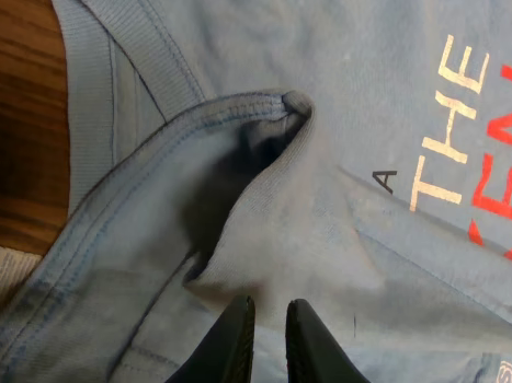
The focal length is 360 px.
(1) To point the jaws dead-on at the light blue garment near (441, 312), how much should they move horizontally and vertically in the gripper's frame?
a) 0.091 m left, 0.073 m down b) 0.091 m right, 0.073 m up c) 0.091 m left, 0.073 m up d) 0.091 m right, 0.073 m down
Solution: d
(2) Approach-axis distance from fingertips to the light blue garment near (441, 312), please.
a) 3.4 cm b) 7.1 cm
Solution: b
